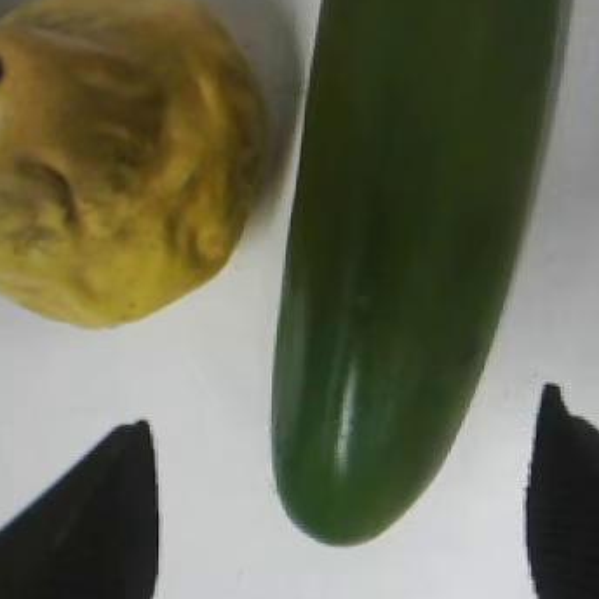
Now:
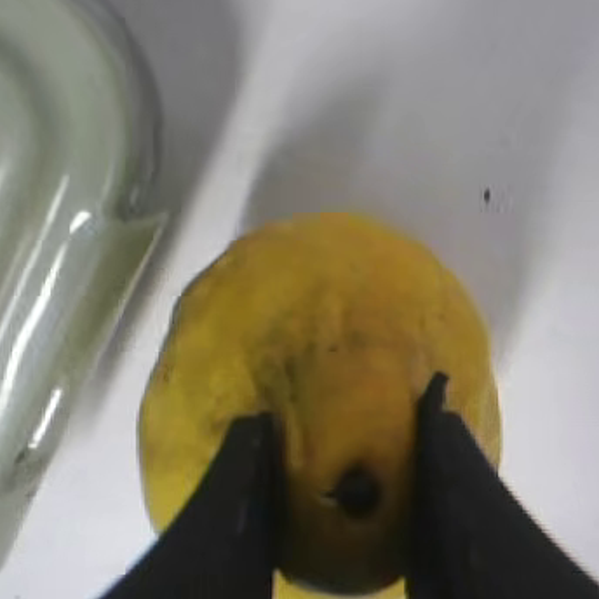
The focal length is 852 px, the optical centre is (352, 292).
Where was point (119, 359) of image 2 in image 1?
hidden
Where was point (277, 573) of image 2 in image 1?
on the gripper
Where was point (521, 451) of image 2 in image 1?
hidden
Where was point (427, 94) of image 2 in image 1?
out of view
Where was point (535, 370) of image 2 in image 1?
hidden
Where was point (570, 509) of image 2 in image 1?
hidden
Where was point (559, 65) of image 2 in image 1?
out of view
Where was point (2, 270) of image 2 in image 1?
out of view
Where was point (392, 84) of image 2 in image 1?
out of view
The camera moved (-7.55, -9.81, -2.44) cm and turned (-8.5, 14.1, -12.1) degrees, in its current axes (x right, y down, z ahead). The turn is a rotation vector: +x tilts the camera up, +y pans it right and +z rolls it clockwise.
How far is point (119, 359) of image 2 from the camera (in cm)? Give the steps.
Same point in image 1: hidden, so can't triangulate
Estimated depth ≈ 21.7 cm
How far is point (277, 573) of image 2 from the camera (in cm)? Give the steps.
Same point in image 1: it moves with the camera, so can't triangulate
Estimated depth ≈ 9.8 cm
